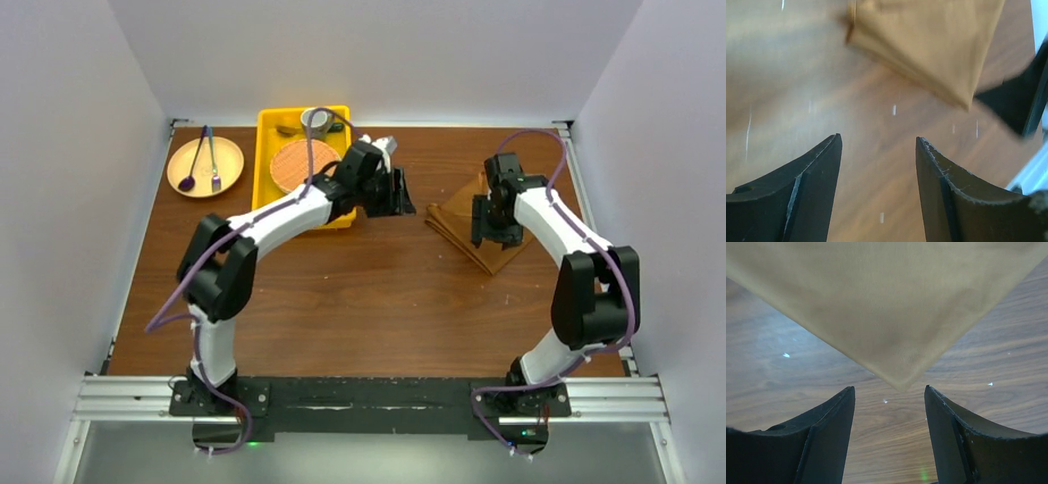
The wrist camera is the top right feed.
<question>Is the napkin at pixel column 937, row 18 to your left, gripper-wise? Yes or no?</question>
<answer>no</answer>
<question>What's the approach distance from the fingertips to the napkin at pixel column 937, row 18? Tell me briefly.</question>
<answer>22 centimeters in the pointing direction.</answer>
